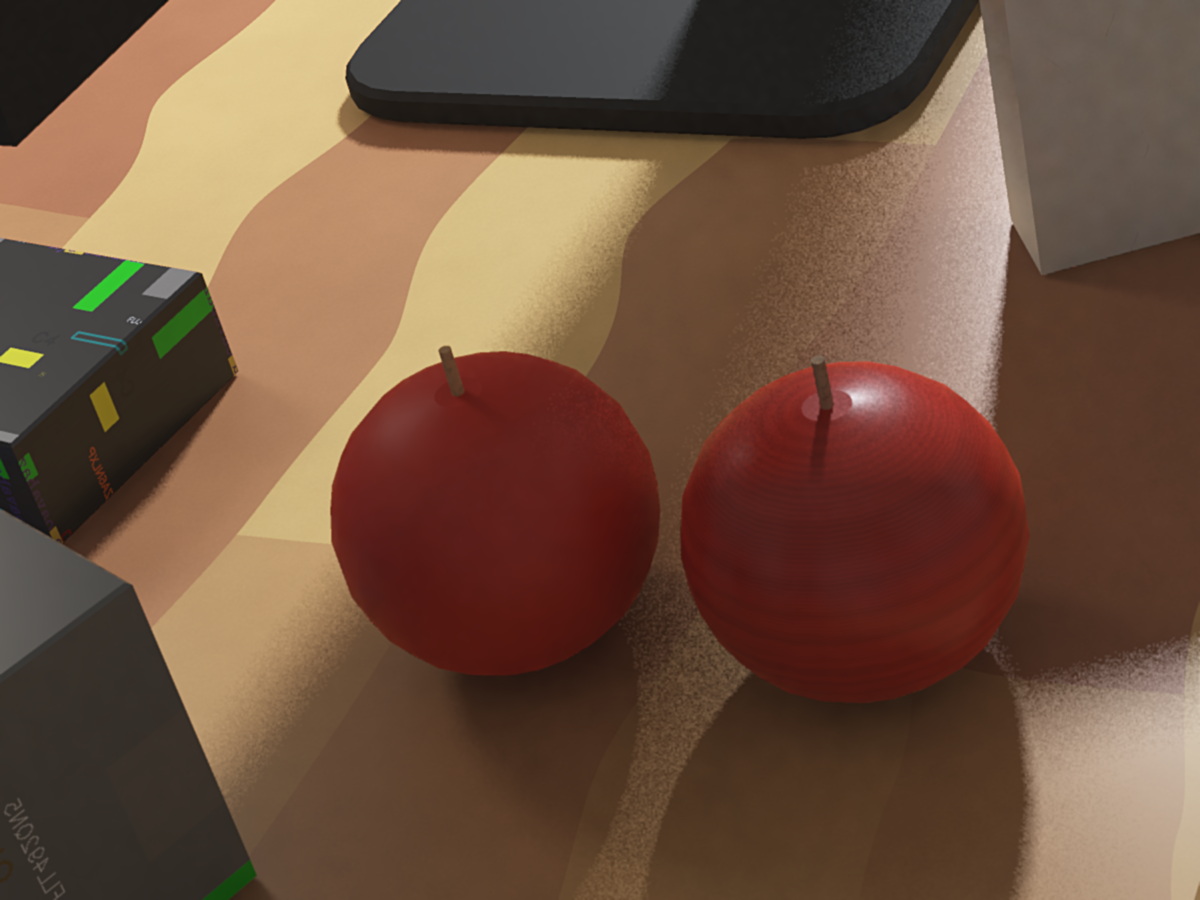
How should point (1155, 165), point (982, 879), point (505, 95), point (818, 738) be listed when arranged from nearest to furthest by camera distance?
point (982, 879)
point (818, 738)
point (1155, 165)
point (505, 95)

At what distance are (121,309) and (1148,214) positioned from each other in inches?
9.27

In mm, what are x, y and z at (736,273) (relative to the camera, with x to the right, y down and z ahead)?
(32, -42, 603)

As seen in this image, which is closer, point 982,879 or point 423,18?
point 982,879

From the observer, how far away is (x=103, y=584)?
433 mm

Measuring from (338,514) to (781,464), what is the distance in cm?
9.1

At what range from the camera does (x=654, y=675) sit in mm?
496

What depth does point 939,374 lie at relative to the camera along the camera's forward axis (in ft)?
1.817

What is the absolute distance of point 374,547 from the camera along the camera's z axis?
0.476 m

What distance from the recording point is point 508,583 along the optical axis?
1.540 ft

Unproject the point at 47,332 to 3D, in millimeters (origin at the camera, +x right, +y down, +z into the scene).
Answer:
(-128, -27, 590)

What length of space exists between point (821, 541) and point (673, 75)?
9.94 inches

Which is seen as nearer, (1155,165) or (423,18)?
(1155,165)

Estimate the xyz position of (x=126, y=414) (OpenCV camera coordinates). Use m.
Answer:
(-0.109, -0.008, 0.584)

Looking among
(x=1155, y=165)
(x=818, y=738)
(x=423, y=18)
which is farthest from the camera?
(x=423, y=18)

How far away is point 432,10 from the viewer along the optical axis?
72.6 centimetres

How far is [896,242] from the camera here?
0.598 m

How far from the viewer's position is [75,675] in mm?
430

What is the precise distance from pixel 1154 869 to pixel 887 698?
0.058 meters

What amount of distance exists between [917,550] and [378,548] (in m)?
0.102

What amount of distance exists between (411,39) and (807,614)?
0.319 m

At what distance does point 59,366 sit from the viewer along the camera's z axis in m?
0.577

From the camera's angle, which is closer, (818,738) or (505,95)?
(818,738)
